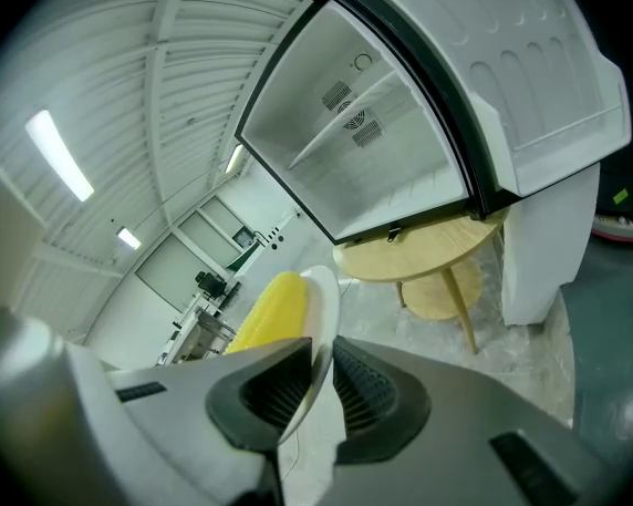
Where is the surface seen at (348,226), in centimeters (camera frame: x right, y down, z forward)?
(10.1, -8.6, 52.6)

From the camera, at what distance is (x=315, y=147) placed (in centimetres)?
49.4

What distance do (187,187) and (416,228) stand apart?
16.660 feet

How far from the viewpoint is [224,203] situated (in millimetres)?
4745

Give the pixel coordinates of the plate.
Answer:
[323,312]

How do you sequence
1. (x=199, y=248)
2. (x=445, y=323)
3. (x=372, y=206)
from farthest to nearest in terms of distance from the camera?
(x=199, y=248) > (x=445, y=323) > (x=372, y=206)

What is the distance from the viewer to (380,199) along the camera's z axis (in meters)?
0.493

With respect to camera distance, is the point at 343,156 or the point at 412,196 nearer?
the point at 412,196

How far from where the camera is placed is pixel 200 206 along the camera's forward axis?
15.127ft

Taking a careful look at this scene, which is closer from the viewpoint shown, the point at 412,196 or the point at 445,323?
the point at 412,196

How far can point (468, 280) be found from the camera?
21.34 inches

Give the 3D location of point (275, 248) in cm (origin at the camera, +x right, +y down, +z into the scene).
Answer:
(-71.7, -7.9, 284.6)

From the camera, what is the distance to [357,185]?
1.906 ft

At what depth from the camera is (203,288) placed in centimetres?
435.4

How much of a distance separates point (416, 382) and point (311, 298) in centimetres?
10.0

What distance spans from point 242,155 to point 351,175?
5029mm

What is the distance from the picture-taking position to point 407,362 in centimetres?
6.8

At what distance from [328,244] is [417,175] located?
7.007ft
